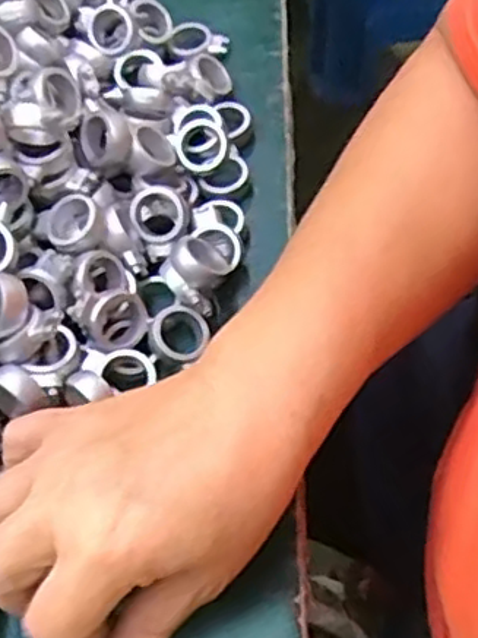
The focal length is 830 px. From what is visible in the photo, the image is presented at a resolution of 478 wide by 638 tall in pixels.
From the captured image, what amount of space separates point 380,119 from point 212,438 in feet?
0.52

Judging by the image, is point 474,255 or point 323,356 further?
point 474,255

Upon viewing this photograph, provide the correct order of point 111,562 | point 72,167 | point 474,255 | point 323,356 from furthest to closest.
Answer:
point 72,167, point 474,255, point 323,356, point 111,562

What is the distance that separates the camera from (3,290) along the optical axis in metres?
0.33

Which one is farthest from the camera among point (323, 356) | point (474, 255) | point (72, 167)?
point (72, 167)

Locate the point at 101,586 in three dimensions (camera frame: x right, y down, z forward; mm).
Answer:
(-43, 83, 259)

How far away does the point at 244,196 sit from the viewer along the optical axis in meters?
0.41

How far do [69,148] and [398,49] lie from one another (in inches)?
39.08

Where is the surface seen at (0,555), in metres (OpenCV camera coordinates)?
(-0.079, 0.079, 0.277)

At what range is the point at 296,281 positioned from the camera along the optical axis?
30.8 cm

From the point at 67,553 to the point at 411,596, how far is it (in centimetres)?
56.4

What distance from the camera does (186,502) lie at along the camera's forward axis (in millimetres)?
263

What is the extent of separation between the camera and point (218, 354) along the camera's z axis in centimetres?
29.4

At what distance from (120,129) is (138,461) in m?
0.17

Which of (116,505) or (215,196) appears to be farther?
(215,196)

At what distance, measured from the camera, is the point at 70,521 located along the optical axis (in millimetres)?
266

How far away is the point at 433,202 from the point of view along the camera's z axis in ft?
1.03

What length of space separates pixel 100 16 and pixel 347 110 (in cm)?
87.5

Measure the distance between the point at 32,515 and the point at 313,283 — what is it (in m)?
0.13

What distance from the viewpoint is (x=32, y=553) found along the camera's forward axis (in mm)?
275

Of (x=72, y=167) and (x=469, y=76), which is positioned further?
(x=72, y=167)

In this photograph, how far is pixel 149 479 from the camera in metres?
0.27

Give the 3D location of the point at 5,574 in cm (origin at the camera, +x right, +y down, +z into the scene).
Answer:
(-7.7, 8.5, 27.7)
